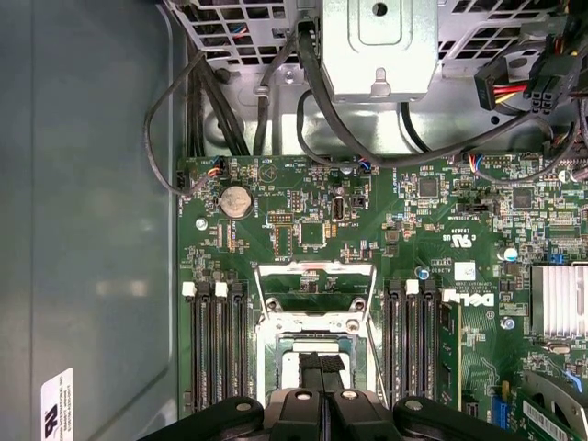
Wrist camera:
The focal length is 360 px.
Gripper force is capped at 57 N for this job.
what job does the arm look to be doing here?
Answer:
It looks like the gripper is working at the CPU socket inside an open computer case.
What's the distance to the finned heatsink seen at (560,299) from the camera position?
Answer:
roughly 21.4 centimetres
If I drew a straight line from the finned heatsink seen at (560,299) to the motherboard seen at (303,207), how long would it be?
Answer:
roughly 16.4 centimetres
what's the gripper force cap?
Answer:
The gripper force is capped at 57 N.
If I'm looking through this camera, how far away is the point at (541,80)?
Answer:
roughly 14.4 centimetres
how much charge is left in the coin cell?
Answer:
Can't tell from a photo.
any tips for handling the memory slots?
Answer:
Work the end latches gently and don't press sideways on the slots, since the plastic can crack.
